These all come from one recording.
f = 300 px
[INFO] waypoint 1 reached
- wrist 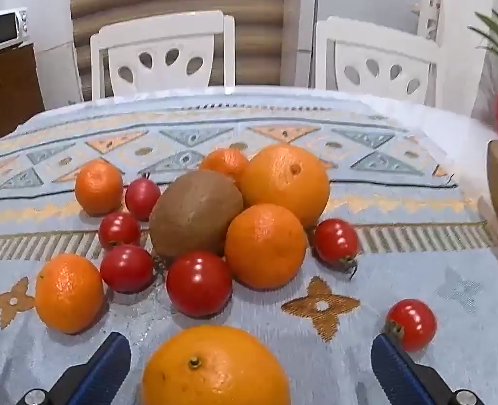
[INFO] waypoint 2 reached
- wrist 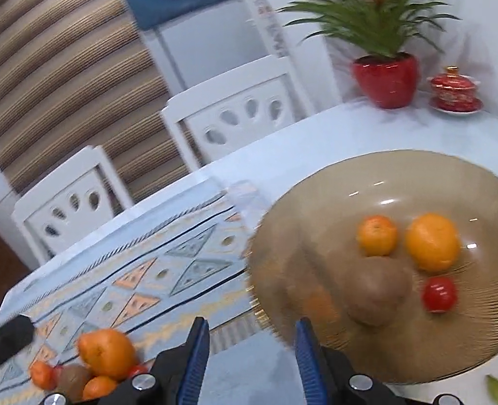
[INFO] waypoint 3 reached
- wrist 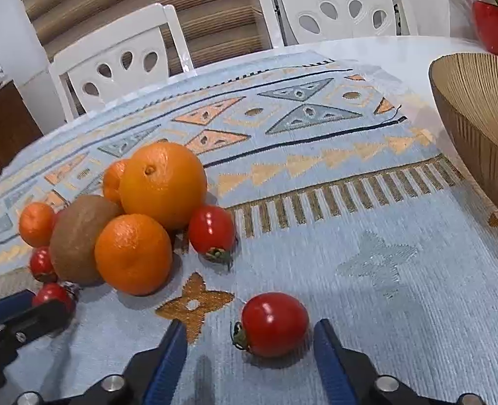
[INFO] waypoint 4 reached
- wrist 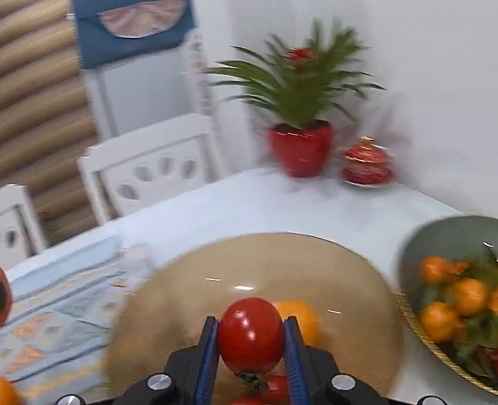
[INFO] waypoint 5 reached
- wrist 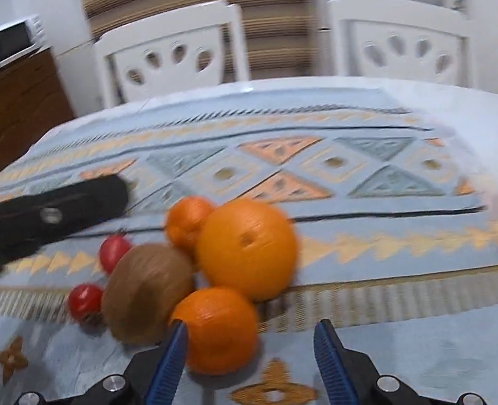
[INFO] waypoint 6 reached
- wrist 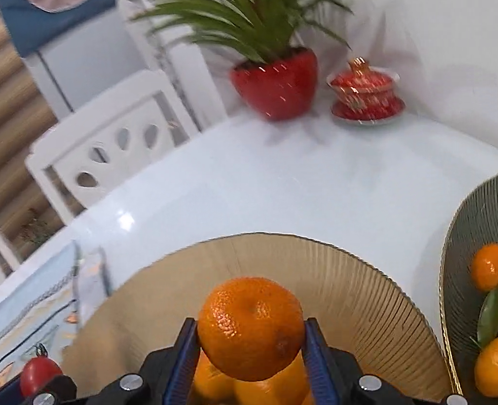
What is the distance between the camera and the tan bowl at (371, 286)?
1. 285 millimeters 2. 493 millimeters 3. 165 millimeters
3

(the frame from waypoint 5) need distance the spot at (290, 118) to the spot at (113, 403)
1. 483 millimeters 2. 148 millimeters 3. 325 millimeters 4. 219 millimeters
3

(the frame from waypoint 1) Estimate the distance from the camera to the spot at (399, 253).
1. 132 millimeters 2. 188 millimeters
2

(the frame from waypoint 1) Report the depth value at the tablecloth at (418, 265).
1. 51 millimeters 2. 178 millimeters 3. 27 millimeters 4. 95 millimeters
2

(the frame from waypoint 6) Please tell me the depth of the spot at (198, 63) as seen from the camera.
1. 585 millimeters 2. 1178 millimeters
1

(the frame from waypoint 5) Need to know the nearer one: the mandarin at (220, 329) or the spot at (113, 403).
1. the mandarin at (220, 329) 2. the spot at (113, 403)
2

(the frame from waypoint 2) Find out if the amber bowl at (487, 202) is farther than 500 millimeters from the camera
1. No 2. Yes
1

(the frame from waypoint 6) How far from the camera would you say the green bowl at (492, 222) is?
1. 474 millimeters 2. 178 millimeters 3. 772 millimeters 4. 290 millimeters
2

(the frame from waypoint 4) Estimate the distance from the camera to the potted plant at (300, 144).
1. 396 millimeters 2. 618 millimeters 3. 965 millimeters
2

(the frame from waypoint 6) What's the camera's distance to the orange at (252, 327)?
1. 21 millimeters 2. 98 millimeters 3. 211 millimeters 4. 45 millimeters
2

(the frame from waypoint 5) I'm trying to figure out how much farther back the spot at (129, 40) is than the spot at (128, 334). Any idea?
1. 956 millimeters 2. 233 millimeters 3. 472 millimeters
3

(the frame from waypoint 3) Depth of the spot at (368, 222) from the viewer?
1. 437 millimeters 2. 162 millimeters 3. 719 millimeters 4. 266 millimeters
2

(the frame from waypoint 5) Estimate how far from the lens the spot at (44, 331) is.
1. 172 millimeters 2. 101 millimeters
1

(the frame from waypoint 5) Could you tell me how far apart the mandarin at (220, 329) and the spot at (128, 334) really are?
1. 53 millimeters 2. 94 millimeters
1

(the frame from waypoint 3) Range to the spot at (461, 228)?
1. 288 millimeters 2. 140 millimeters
2

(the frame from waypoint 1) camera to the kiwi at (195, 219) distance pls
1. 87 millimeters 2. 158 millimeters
2

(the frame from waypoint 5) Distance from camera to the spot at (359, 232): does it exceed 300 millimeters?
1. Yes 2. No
2

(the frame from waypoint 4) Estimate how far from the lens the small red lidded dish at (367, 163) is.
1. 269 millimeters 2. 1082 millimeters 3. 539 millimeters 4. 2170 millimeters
3

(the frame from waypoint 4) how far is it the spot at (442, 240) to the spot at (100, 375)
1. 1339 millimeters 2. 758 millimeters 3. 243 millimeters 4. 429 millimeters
4

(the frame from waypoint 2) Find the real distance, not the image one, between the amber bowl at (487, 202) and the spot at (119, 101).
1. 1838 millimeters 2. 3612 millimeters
1

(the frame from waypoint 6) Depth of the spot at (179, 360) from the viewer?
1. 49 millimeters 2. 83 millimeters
2

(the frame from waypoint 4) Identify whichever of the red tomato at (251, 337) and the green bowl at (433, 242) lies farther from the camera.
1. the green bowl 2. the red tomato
1

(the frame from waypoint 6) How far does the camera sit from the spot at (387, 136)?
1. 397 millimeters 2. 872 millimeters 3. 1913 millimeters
1

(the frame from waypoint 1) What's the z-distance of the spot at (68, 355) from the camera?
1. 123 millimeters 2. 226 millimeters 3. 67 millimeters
1

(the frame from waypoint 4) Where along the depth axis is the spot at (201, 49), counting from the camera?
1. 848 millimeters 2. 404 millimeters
1

